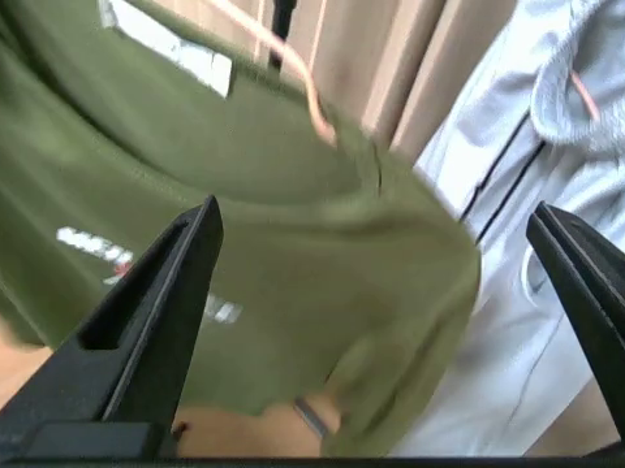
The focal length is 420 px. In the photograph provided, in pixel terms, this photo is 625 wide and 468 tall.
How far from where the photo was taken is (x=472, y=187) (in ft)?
1.443

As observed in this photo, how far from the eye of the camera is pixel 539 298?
325 millimetres

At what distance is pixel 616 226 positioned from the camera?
269 millimetres

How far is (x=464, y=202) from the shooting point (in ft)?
1.513

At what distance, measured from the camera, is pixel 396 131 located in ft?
2.276
